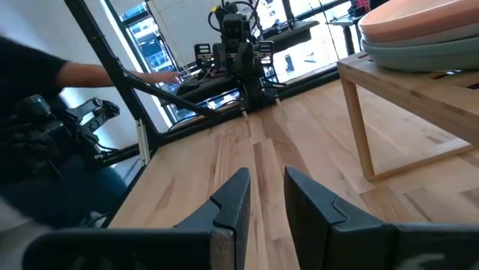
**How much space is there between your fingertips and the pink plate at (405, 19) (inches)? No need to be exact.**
5

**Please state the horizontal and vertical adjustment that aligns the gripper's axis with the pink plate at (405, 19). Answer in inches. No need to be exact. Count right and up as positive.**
4, 3

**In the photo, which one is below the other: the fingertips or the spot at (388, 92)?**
the fingertips

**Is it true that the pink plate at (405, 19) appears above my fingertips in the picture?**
yes

